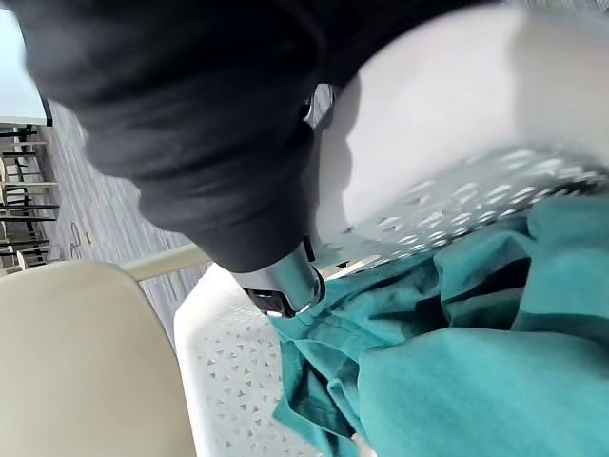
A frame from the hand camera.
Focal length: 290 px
The range offset of the surface at [232, 404] beyond the teal garment at [457, 362] is 10.8 cm.
In camera coordinates, the surface at [487, 218] has a depth of 11.0 cm.
The surface at [540, 84] lies at roughly 5.0 cm from the camera.
The 3D distance between the surface at [481, 359] and the teal garment at [457, 362] comes to 0.8 cm.
Of the surface at [53, 75] and the surface at [481, 359], the one with the larger depth is the surface at [481, 359].
